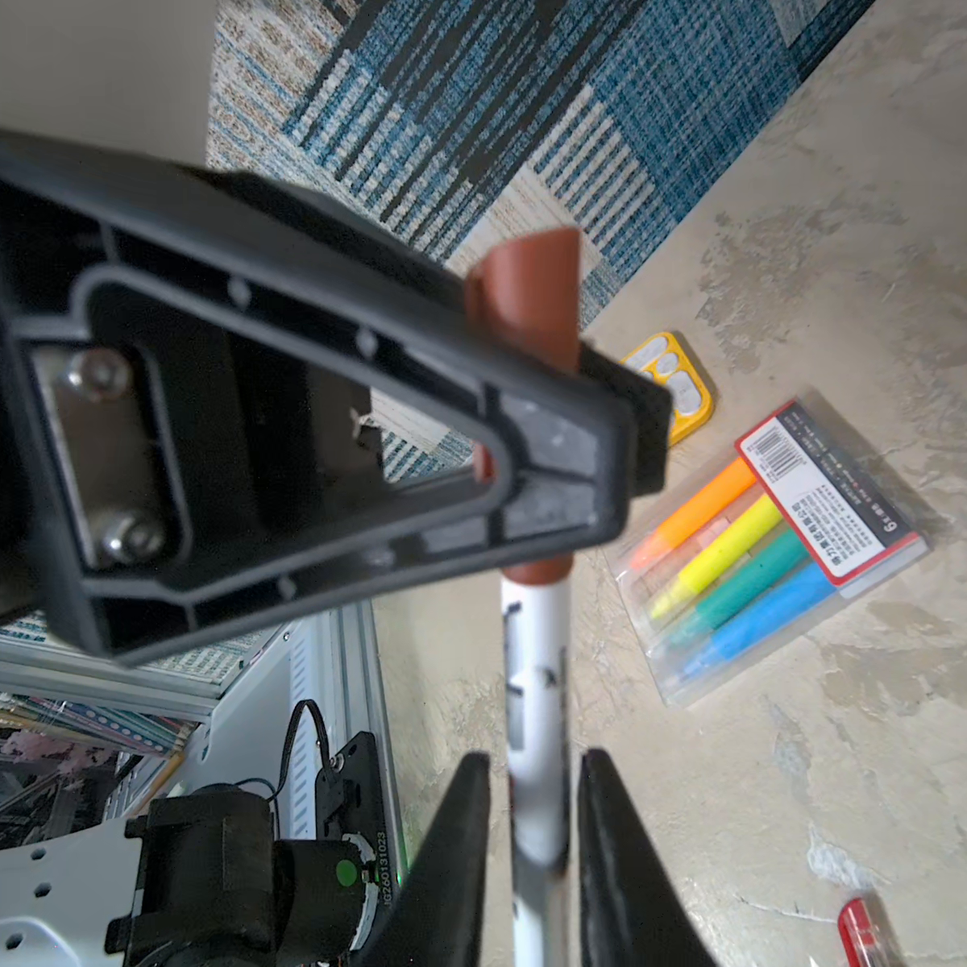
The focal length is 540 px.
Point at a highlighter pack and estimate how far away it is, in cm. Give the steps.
Location: (777, 535)
Opposite edges: (635, 626), (864, 473)
Apparent size = sqrt((864 - 635)^2 + (626 - 473)^2) = 275 px
Actual size ≈ 13.4 cm
Distance = focal length * actual size / apparent size = 540 * 13.4 / 275 = 26.3 cm
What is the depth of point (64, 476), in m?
0.071
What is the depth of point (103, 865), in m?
0.274
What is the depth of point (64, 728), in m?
0.605
